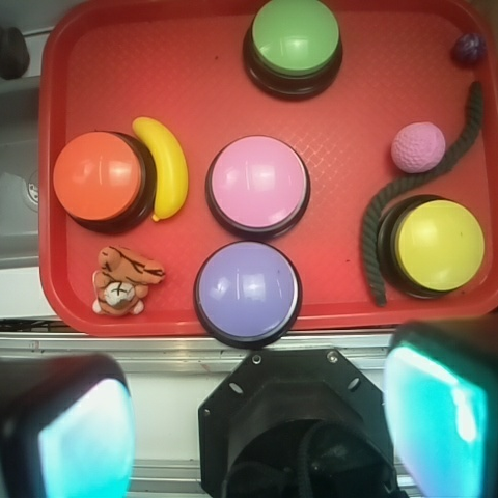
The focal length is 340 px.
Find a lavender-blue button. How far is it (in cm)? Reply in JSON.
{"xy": [246, 292], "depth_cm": 25.4}
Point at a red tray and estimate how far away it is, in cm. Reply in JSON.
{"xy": [73, 72], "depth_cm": 29.9}
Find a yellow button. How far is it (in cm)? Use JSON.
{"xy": [439, 243], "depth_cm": 25.7}
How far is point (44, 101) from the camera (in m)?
0.29
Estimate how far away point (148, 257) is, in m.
0.29
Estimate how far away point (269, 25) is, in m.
0.27
